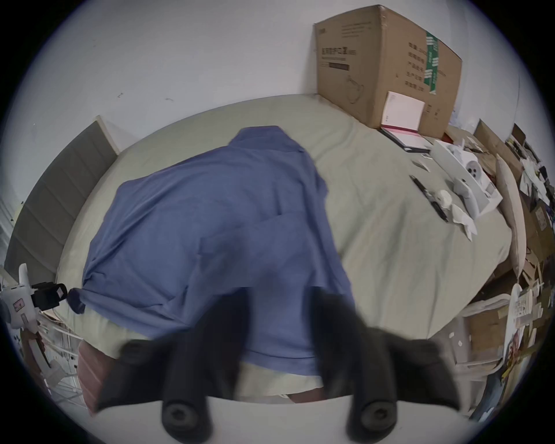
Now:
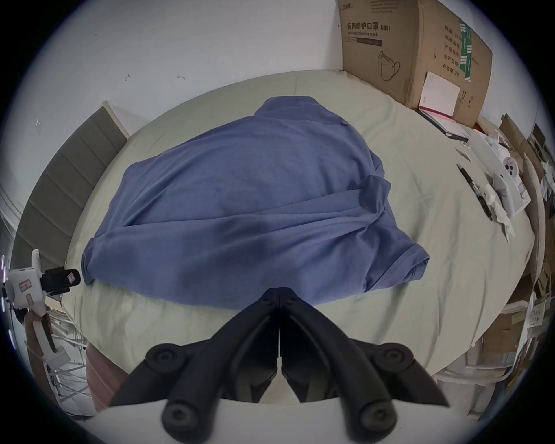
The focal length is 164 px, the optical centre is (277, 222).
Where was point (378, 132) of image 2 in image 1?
[331, 155]
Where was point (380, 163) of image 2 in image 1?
[324, 184]
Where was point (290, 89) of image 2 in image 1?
[264, 117]
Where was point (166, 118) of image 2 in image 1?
[155, 139]
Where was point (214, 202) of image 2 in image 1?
[192, 218]
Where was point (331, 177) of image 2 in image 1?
[282, 197]
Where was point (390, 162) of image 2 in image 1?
[336, 181]
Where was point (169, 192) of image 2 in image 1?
[158, 209]
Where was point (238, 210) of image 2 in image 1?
[210, 224]
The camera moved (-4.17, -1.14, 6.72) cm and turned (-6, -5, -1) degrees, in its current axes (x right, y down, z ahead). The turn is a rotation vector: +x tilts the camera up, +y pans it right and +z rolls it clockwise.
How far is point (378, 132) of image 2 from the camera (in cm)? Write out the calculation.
Same point in image 1: (331, 155)
Lens distortion: too large to triangulate
Estimated depth: about 25.9 cm
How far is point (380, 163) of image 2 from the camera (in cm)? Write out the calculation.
Same point in image 1: (324, 184)
Lens distortion: too large to triangulate
Estimated depth: about 21.7 cm
